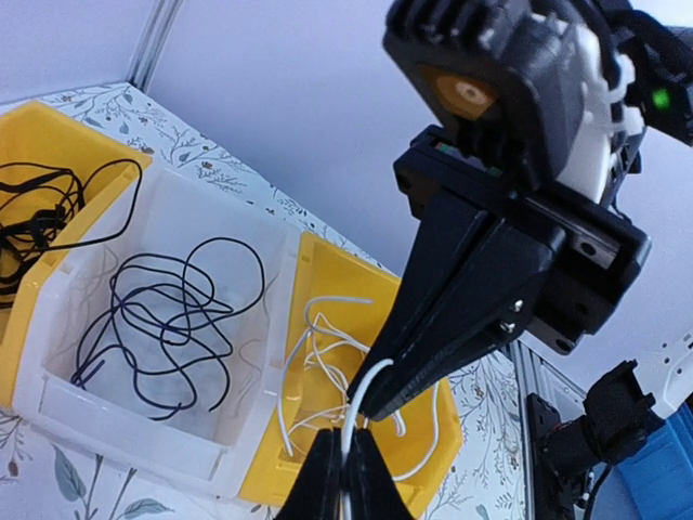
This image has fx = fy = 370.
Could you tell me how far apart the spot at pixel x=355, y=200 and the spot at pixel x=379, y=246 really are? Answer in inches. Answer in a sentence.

The distance of the spot at pixel x=355, y=200 from the spot at pixel x=379, y=246 is about 2.9 in.

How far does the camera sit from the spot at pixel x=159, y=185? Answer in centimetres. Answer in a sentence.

The spot at pixel x=159, y=185 sits 23.2 cm from the camera.

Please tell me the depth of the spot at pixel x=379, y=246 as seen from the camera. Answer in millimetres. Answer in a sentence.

From where the picture was taken, the spot at pixel x=379, y=246 is about 521 mm away.

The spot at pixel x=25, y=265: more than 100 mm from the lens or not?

yep

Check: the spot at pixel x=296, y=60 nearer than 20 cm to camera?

nope

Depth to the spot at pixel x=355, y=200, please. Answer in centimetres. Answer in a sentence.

The estimated depth of the spot at pixel x=355, y=200 from the camera is 50.1 cm.

